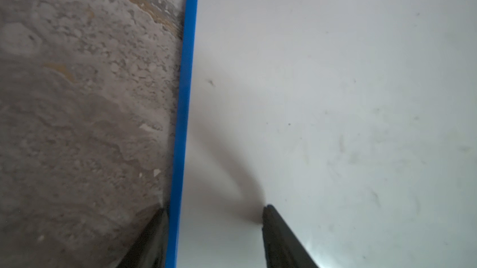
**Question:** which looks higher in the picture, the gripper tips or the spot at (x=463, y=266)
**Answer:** the gripper tips

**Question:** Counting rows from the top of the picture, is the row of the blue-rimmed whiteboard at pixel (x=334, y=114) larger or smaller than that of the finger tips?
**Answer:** smaller

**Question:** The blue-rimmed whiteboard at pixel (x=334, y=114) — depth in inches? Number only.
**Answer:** 3.8

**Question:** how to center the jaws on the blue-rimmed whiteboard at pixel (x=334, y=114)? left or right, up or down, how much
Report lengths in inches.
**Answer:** right: 2.4, up: 1.6

